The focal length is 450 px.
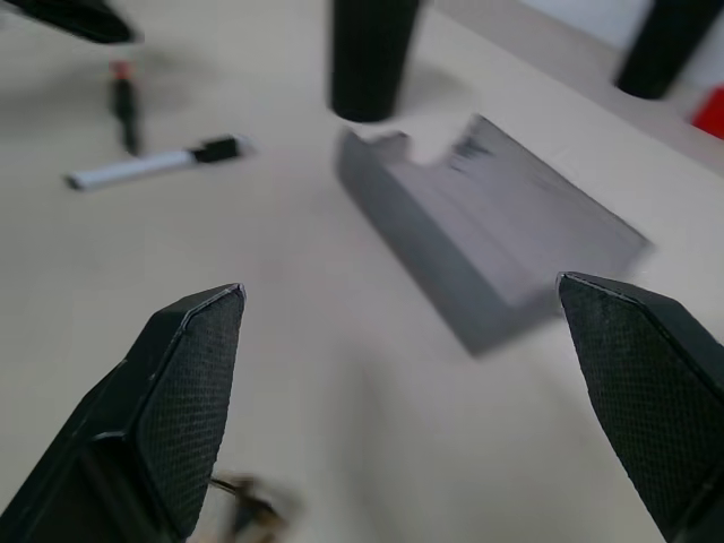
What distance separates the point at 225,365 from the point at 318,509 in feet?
0.308

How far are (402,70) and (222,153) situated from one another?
0.483 ft

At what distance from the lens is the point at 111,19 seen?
262 millimetres

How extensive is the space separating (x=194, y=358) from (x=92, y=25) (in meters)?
0.275

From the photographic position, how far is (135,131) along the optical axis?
29.3 centimetres

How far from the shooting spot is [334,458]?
167 millimetres

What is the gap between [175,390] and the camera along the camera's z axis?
0.214 feet

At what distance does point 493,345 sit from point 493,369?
1.2 centimetres

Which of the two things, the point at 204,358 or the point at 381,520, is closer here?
the point at 204,358

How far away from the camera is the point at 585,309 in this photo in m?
0.090

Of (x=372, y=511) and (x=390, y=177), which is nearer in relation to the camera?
(x=372, y=511)

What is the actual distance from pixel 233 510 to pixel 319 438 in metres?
0.039

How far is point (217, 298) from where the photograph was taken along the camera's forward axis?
0.086 meters

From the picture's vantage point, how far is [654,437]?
0.225 feet

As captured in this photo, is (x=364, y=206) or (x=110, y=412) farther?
(x=364, y=206)

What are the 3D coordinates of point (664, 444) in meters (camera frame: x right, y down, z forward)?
(0.047, 0.026, 0.067)

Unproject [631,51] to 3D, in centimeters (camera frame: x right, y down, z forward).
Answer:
(27.8, -22.2, 44.6)

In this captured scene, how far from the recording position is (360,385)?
19.1cm

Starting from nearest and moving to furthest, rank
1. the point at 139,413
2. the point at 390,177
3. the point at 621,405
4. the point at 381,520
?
1. the point at 139,413
2. the point at 621,405
3. the point at 381,520
4. the point at 390,177

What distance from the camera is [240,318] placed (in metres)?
0.100

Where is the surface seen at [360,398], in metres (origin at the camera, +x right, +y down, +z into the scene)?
(0.002, 0.053, 0.186)

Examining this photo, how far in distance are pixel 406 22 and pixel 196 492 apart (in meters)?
0.309

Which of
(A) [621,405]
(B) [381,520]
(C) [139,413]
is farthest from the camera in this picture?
(B) [381,520]
